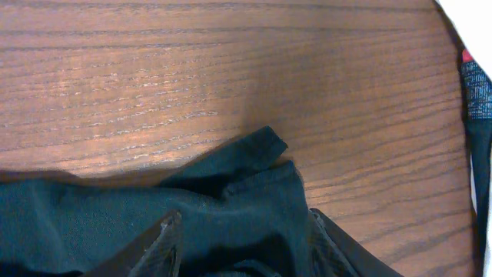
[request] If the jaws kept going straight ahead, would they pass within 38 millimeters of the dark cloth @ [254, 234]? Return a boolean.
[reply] false
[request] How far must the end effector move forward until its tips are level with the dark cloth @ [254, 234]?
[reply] 5.0 centimeters
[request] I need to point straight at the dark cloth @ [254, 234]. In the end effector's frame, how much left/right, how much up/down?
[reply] 0.7 centimeters to the right, then 5.4 centimeters down
